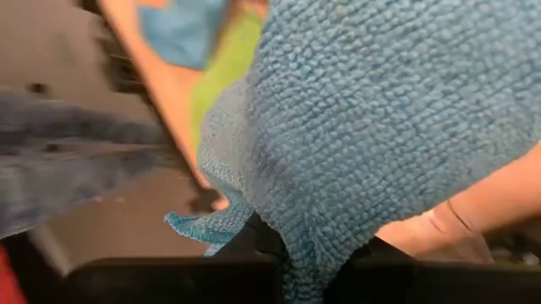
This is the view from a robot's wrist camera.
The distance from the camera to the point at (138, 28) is 16.1 in.
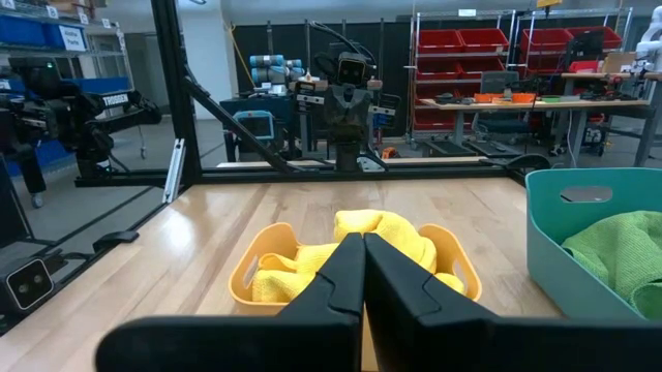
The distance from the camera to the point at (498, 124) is 141.8 in.
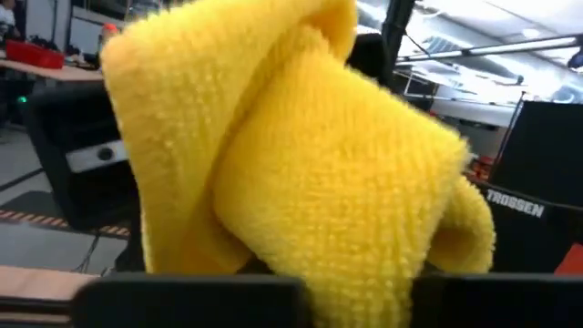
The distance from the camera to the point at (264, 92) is 2.7 in.
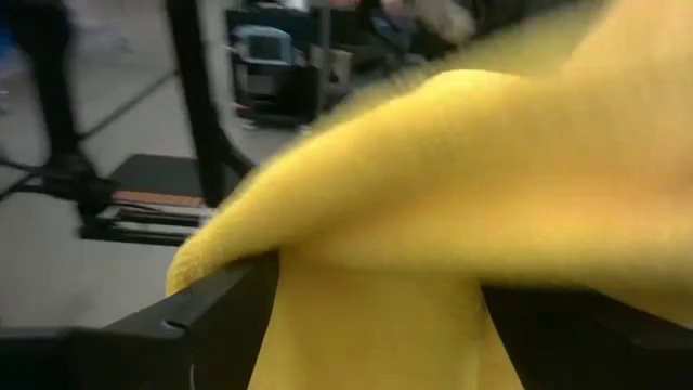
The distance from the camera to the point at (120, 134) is 103.6 in.
